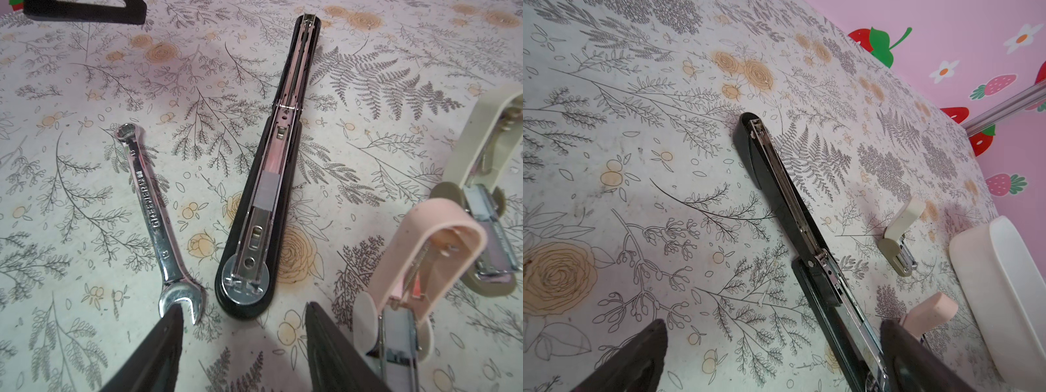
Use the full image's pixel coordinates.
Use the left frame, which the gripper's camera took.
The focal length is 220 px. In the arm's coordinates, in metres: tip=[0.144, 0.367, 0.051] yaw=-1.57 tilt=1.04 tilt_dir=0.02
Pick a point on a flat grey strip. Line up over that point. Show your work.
Flat grey strip: at (267, 190)
Where the gripper would land: (244, 322)
Error right in the image ≈ 0.015 m
Error up in the image ≈ 0.065 m
Image right, in the arm's axes = (cos(yaw), sin(yaw)) = (cos(-1.57), sin(-1.57)) = (0.001, -1.000)
Image up, in the arm's axes = (-sin(yaw), cos(yaw)) = (1.000, 0.001)
Move = error right × image right + error up × image up = 0.015 × (0.001, -1.000) + 0.065 × (1.000, 0.001) = (0.065, -0.015) m
New position = tip + move = (0.144, 0.367) + (0.065, -0.015) = (0.209, 0.352) m
Length of the move = √(0.065² + (-0.015)²) = 0.067 m
Already lined up (within 0.02 m)? 0.067 ≥ 0.02, so no
